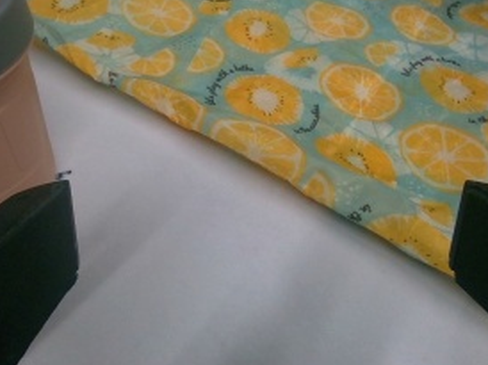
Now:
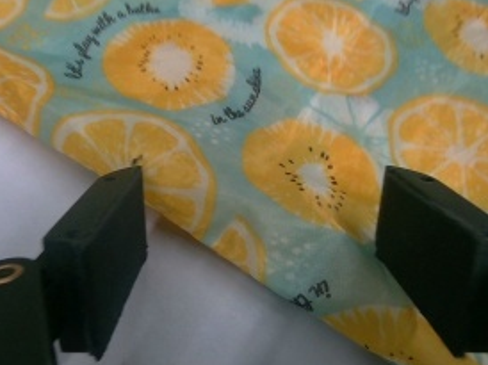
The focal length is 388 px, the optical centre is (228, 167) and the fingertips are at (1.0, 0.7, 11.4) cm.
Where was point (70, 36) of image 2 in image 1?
[204, 82]
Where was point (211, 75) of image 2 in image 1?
[289, 108]
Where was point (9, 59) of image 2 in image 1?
[176, 92]
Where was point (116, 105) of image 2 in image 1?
[241, 119]
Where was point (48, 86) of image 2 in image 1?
[203, 106]
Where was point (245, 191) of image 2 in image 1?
[321, 159]
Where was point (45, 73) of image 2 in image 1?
[195, 101]
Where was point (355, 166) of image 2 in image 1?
[379, 160]
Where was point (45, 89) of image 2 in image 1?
[203, 107]
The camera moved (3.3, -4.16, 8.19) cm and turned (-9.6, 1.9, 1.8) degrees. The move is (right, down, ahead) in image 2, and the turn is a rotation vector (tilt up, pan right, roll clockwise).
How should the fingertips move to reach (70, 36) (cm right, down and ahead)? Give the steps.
Same point in image 1: (204, 82)
Lens distortion: small
With the camera's turn undone = (204, 82) rotated by (9.6, -1.9, -1.8) degrees = (186, 11)
Shift in x = 186 - 70 = 116 px
Pixels from centre = 186 - 228 = -42 px
Depth = (focal length × move right - pixels from centre × move ahead) / shift = (388 × 3.3 - (-42) × 8.19) / 116 = (1280.4 - (-343.98)) / 116 = 1624.38 / 116 = 14.0 cm
Right of the camera = (x - centre x) × depth / focal length = (70 - 228) × 14.0 / 388 = -5.7 cm
Down from the camera = (y - centre y) × depth / focal length = (36 - 167) × 14.0 / 388 = -4.7 cm
From the fingertips = (right, down, depth) - fingertips = (-5.7, -4.7, 14.0) - (1.0, 0.7, 11.4) = (-6.7, -5.4, 2.6) cm
Is that point where the fingertips would close? no
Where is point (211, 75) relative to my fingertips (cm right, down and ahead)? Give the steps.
Same point in image 1: (289, 108)
Lens distortion: small
With the camera's turn undone = (289, 108) rotated by (9.6, -1.9, -1.8) degrees = (275, 38)
Shift in x = 275 - 211 = 64 px
Pixels from centre = 275 - 228 = 47 px
Depth = (focal length × move right - pixels from centre × move ahead) / shift = (388 × 3.3 - 47 × 8.19) / 64 = (1280.4 - 384.93) / 64 = 895.47 / 64 = 14.0 cm
Right of the camera = (x - centre x) × depth / focal length = (211 - 228) × 14.0 / 388 = -0.6 cm
Down from the camera = (y - centre y) × depth / focal length = (75 - 167) × 14.0 / 388 = -3.3 cm
From the fingertips = (right, down, depth) - fingertips = (-0.6, -3.3, 14.0) - (1.0, 0.7, 11.4) = (-1.6, -4.0, 2.6) cm
Is that point where the fingertips would close? no
